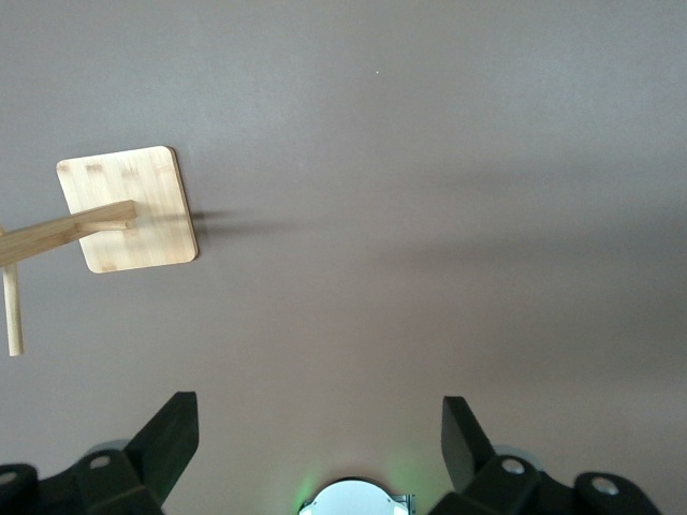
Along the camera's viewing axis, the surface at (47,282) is 611 mm out.
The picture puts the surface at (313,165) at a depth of 556 mm.
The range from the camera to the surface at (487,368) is 639 mm.
